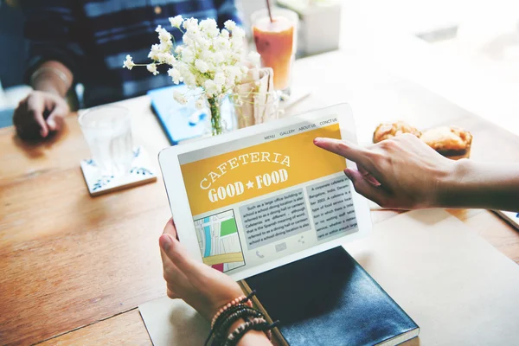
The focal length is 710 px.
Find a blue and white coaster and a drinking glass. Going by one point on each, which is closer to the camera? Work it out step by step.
Blue and white coaster: pixel (118, 182), depth: about 97.3 cm
Drinking glass: pixel (277, 42), depth: about 107.7 cm
Compare the depths: 97.3 < 107.7
Closer: blue and white coaster
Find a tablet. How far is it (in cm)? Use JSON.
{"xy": [265, 194], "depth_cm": 81.3}
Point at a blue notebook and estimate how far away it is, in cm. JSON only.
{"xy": [182, 114], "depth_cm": 110.5}
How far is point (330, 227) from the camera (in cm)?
83.3
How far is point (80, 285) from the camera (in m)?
0.830
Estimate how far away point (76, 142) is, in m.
1.072
